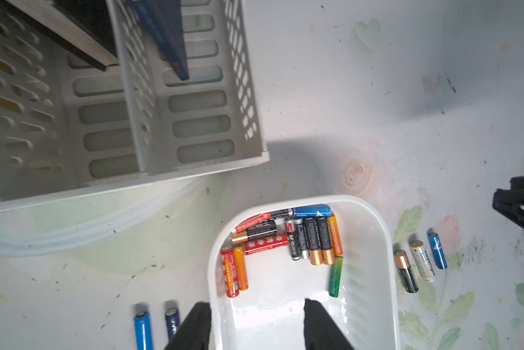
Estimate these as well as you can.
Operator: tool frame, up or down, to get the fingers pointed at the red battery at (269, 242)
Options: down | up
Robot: down
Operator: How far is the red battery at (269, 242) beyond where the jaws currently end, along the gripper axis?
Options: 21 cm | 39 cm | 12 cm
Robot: 12 cm
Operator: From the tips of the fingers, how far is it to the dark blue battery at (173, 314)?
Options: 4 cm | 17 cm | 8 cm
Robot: 17 cm
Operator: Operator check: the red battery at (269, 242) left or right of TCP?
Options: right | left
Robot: right
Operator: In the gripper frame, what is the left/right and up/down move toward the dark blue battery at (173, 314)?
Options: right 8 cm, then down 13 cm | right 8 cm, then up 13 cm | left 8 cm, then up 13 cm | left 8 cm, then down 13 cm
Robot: left 8 cm, then down 13 cm
